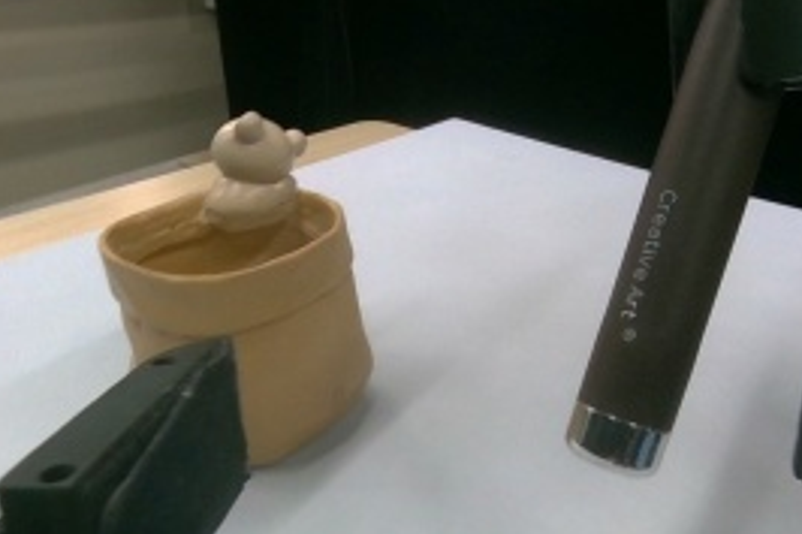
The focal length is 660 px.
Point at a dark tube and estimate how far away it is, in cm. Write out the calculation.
Pixel: (725, 113)
Endpoints: (609, 460), (740, 59)
Size in pixels = √((740 − 609)² + (460 − 59)²) = 422 px
True size ≈ 7.5 cm
Depth = focal length × true size / size in pixels = 660 × 7.5 / 422 = 11.7 cm
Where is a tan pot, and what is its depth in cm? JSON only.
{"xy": [257, 288], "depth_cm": 18.9}
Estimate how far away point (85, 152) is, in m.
1.36
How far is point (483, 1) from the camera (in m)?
1.07
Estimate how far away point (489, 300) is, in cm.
33.3
